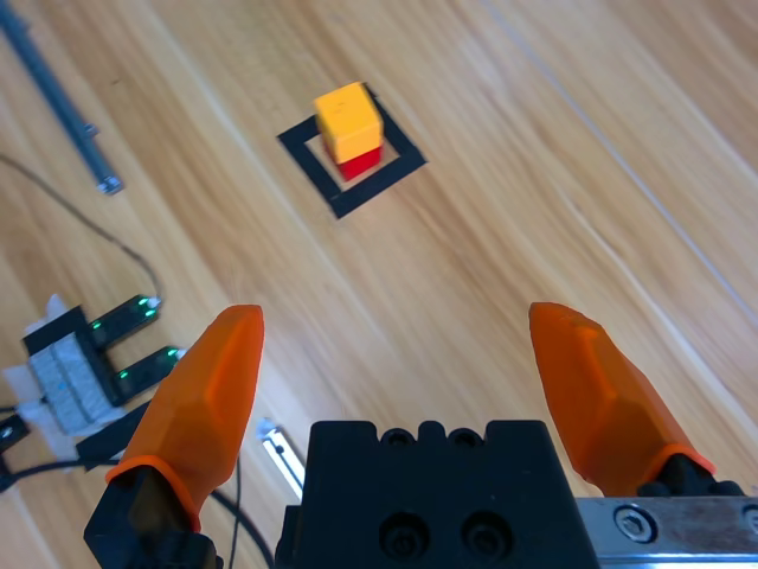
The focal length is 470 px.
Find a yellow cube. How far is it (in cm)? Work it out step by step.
Position in the image: (348, 117)
Opposite edges: (335, 91), (363, 154)
Size in the image = sqrt((363 - 335)^2 + (154 - 91)^2) = 69 px
Physical size ≈ 5.2 cm
Distance from the camera = focal length * physical size / size in the image = 470 * 5.2 / 69 = 35.4 cm
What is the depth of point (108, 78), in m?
0.443
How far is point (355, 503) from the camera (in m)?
0.069
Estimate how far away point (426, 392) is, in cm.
39.8
